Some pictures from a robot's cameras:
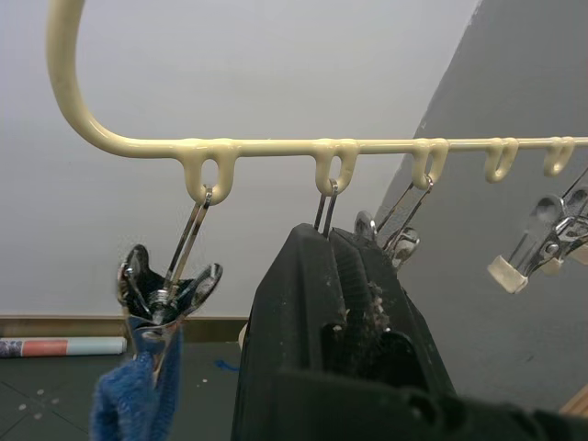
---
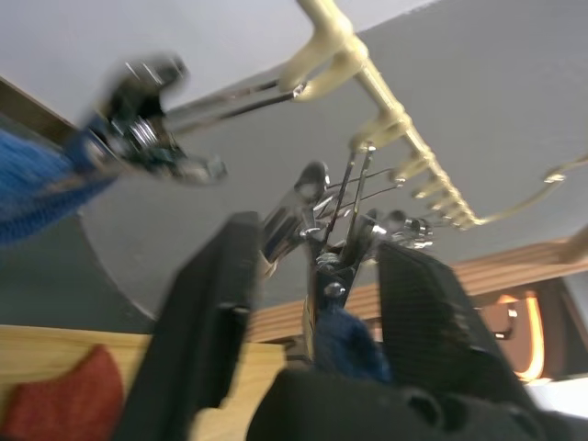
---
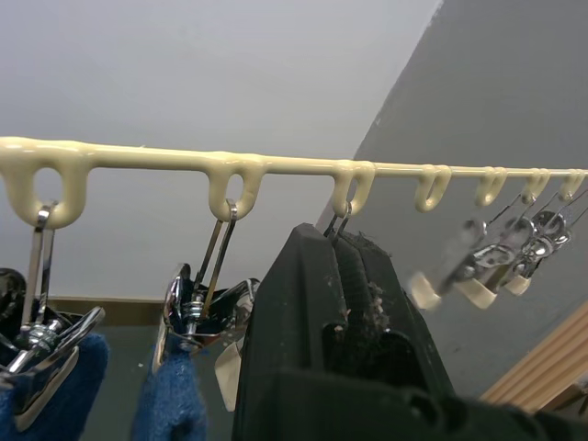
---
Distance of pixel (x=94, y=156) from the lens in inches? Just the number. 3.5
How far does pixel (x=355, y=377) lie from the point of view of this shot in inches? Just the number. 2.6
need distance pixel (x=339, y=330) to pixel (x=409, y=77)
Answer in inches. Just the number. 36.4
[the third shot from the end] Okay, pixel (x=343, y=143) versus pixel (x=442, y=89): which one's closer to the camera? pixel (x=343, y=143)
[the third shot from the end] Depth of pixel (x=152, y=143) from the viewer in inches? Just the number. 3.5
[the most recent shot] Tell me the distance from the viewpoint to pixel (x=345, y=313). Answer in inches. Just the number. 2.6
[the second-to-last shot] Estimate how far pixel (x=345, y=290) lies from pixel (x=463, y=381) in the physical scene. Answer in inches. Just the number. 2.4
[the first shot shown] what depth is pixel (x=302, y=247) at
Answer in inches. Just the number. 3.1
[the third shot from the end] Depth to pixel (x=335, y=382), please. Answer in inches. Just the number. 2.0
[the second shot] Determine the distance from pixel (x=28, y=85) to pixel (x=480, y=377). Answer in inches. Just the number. 43.4
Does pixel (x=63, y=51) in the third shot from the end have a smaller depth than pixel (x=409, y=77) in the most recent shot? Yep.
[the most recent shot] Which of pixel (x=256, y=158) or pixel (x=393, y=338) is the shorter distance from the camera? pixel (x=393, y=338)
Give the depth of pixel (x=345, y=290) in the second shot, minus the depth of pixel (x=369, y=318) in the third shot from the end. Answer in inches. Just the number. 2.2
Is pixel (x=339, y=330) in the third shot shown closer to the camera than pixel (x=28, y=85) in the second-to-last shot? Yep.
